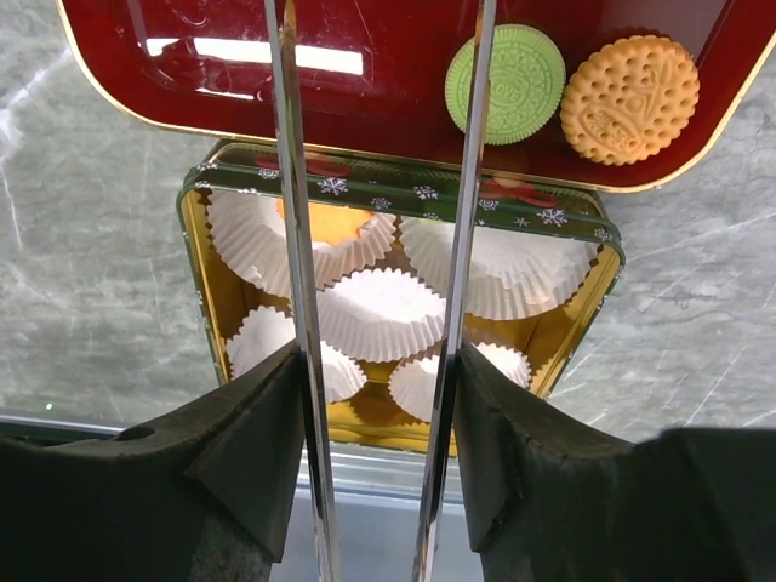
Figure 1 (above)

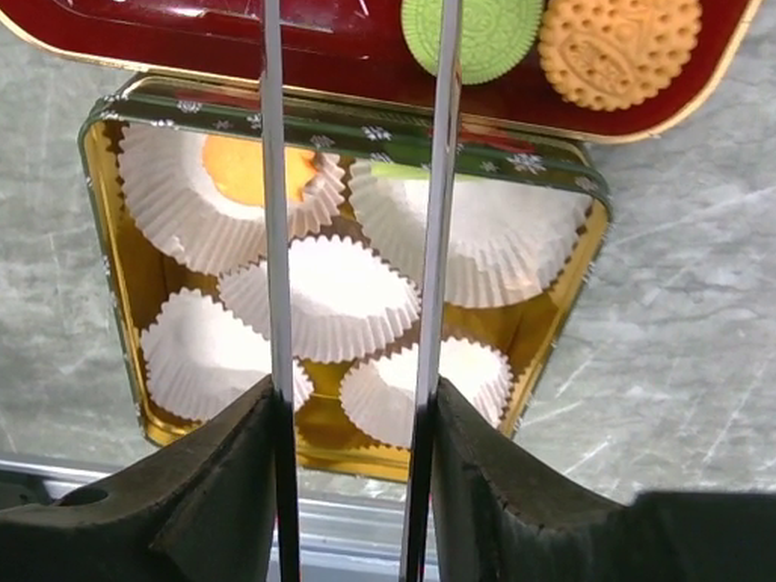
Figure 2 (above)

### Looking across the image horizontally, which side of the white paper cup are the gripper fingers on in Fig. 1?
Right.

